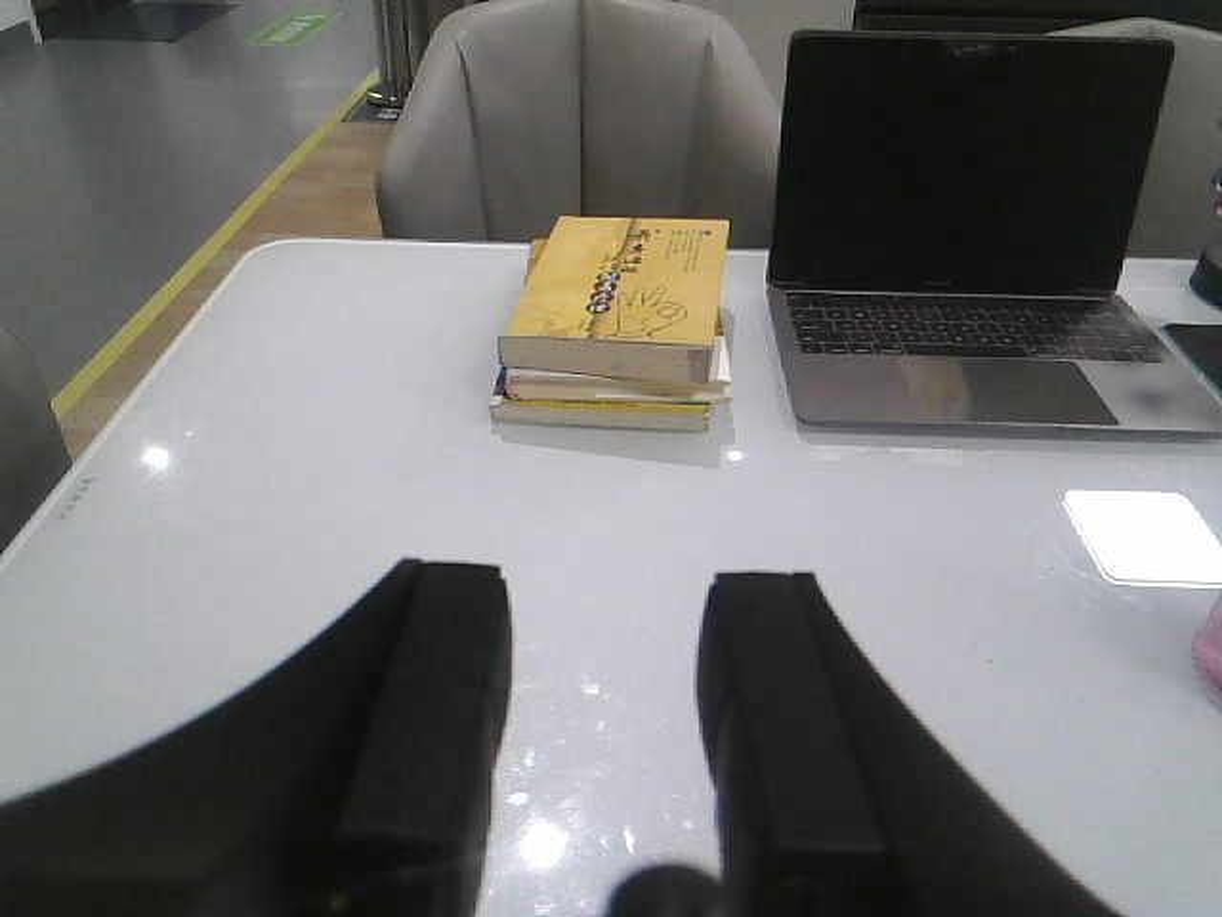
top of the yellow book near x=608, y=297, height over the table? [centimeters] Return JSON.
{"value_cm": 6.8}
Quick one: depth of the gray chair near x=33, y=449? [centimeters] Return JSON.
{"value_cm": 67.9}
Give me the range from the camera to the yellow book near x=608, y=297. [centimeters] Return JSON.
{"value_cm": 67.2}
